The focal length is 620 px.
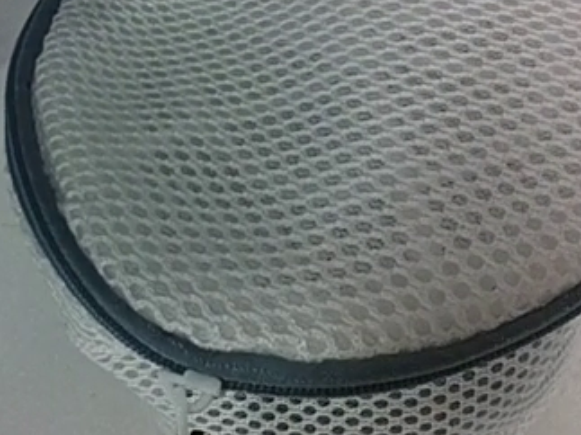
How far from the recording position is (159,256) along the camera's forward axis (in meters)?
0.099

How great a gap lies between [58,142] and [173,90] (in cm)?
2.6

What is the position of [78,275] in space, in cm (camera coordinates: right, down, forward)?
(-3.5, 1.0, 9.9)

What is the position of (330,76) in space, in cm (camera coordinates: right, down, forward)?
(0.8, -2.7, 11.6)

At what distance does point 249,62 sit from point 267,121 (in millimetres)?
17

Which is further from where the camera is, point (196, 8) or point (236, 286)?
point (196, 8)

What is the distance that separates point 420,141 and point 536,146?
0.021 metres

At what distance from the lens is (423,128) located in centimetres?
10.6

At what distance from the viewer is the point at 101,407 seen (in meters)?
0.228

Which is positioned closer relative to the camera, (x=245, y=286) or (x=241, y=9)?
(x=245, y=286)

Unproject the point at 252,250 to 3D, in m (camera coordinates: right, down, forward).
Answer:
(-0.006, 0.005, 0.099)

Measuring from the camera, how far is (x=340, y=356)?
8.9 cm

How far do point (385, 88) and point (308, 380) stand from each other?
5.4cm

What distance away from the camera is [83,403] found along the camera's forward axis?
0.754ft

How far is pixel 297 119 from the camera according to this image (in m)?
0.111

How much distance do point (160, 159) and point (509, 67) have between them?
0.068 meters

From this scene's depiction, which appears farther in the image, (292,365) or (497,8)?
(497,8)

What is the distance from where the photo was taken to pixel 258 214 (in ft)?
0.336

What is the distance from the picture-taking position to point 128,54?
0.131 m

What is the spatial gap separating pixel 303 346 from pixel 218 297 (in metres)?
0.015

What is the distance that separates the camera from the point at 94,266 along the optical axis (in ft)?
0.325
